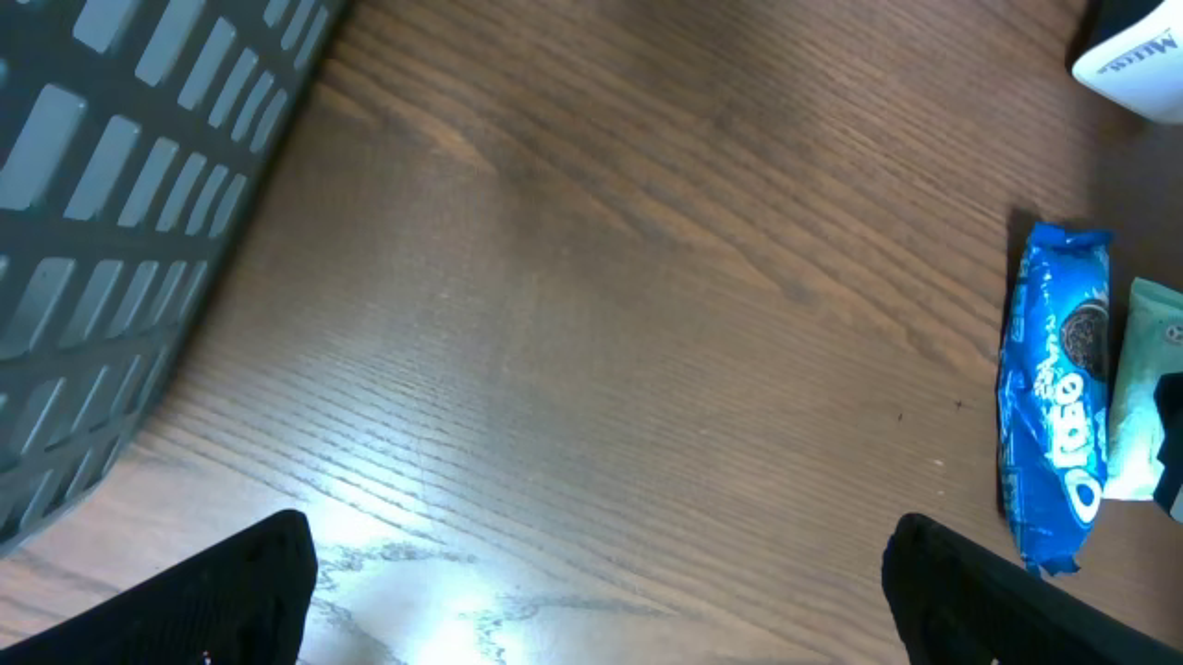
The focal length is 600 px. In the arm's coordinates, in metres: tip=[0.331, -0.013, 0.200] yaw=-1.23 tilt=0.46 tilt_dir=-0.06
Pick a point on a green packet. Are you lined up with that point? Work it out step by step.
Green packet: pixel (1152, 348)
Where the gripper would land: (513, 388)
Error right in the picture ≈ 0.362 m
Error up in the picture ≈ 0.020 m
Picture right, in the arm's axes = (cos(yaw), sin(yaw)) = (cos(-1.23), sin(-1.23)) = (0.334, -0.942)
Picture up, in the arm's axes = (-sin(yaw), cos(yaw)) = (0.942, 0.334)
Move = error right × picture right + error up × picture up = 0.362 × (0.334, -0.942) + 0.020 × (0.942, 0.334) = (0.140, -0.334) m
New position = tip + move = (0.331, -0.013) + (0.140, -0.334) = (0.471, -0.347) m
Distance to move = √(0.140² + (-0.334)²) = 0.362 m
Lined up (within 0.02 m)? 0.362 ≥ 0.02, so no
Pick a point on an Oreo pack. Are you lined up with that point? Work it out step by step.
Oreo pack: pixel (1054, 362)
Where the gripper would land: (513, 388)
Error right in the picture ≈ 0.299 m
Error up in the picture ≈ 0.012 m
Picture right, in the arm's axes = (cos(yaw), sin(yaw)) = (cos(-1.23), sin(-1.23)) = (0.334, -0.942)
Picture up, in the arm's axes = (-sin(yaw), cos(yaw)) = (0.942, 0.334)
Move = error right × picture right + error up × picture up = 0.299 × (0.334, -0.942) + 0.012 × (0.942, 0.334) = (0.111, -0.278) m
New position = tip + move = (0.331, -0.013) + (0.111, -0.278) = (0.442, -0.291) m
Distance to move = √(0.111² + (-0.278)²) = 0.299 m
Lined up (within 0.02 m)? 0.299 ≥ 0.02, so no
